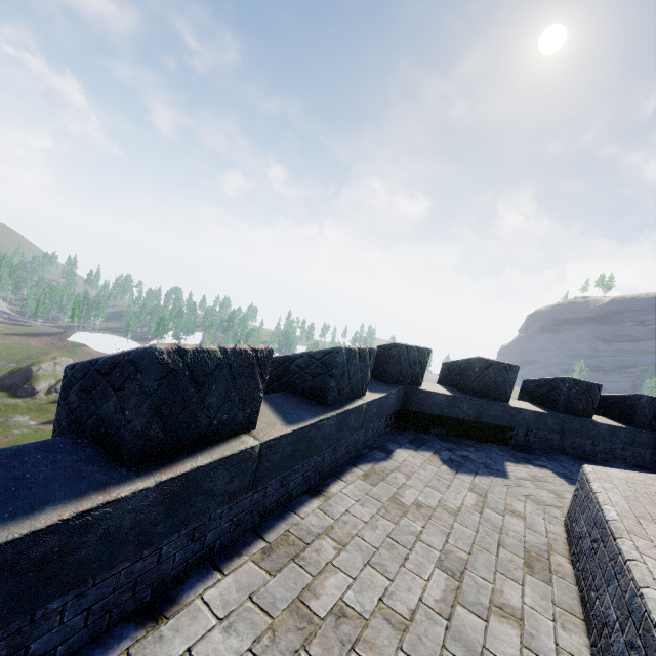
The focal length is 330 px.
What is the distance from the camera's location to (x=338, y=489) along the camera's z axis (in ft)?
15.4

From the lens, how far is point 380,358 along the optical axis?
7566 mm

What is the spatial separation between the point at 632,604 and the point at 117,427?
13.9 feet

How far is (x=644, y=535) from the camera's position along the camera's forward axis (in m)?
3.32

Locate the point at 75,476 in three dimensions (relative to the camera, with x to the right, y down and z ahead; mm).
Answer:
(-1673, 981, 2172)

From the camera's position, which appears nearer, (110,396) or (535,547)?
(110,396)

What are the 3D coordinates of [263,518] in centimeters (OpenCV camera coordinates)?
(-72, 213, 368)

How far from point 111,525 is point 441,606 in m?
3.04

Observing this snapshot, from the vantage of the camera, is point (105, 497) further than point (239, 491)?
No

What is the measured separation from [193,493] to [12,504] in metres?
1.10

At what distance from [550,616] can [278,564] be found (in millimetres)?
2827

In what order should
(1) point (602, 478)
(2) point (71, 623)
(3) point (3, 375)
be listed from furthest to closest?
(3) point (3, 375), (1) point (602, 478), (2) point (71, 623)

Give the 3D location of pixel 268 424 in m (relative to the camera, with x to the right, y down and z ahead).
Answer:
(-0.68, 1.09, 3.70)

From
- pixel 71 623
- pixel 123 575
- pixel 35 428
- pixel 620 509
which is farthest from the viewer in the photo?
pixel 35 428

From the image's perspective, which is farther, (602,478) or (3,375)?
(3,375)

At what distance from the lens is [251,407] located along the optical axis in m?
3.36

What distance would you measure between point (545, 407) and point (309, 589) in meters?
9.27

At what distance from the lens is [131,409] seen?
2.37 m

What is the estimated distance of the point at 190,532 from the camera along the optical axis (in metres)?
2.72

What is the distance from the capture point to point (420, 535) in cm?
413

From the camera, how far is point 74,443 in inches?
99.0

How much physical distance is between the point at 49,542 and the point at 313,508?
2.90 metres

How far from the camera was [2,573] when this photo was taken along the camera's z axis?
5.37 feet
